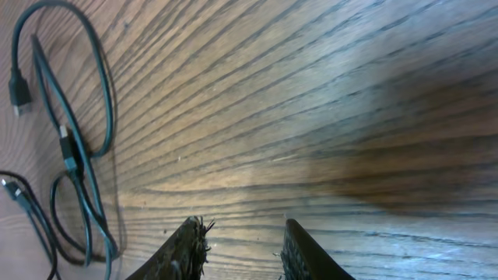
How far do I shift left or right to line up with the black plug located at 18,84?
Left by 21.1 cm
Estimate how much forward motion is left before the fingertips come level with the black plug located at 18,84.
Roughly 15.6 cm
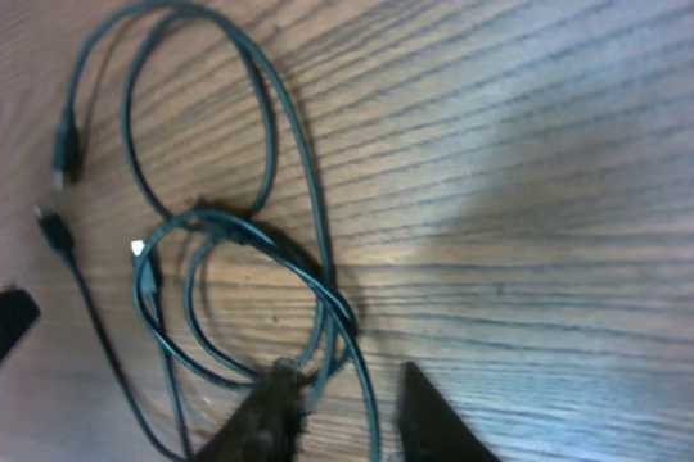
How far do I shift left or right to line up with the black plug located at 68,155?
Left by 16.7 cm
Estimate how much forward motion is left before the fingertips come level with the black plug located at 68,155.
Roughly 16.2 cm
